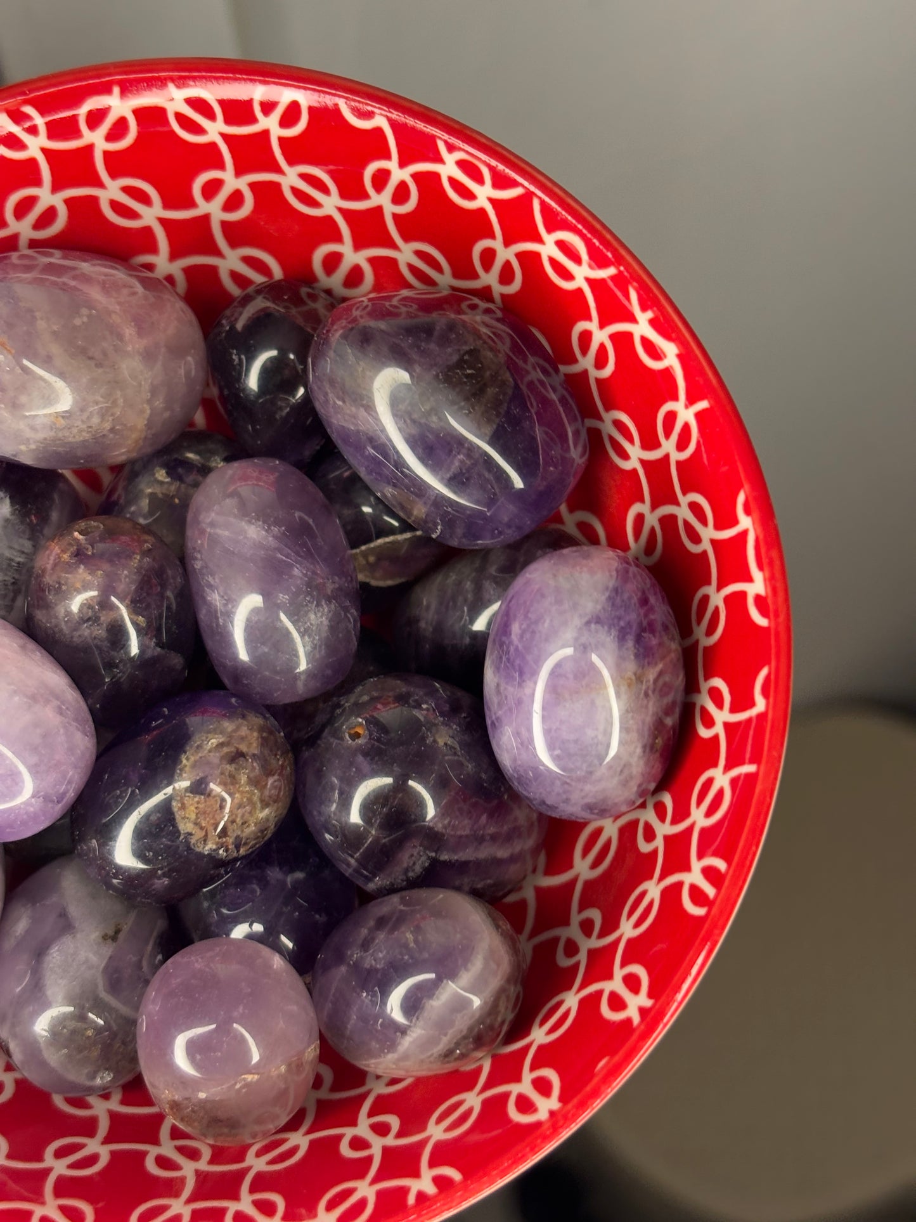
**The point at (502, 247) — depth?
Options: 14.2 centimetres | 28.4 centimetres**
14.2 centimetres

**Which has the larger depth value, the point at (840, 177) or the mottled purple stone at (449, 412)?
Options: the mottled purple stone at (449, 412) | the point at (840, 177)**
the point at (840, 177)

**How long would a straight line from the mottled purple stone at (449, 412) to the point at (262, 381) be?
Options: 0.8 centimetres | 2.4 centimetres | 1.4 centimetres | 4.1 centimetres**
2.4 centimetres

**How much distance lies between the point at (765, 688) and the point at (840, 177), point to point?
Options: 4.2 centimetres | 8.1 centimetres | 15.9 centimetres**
8.1 centimetres

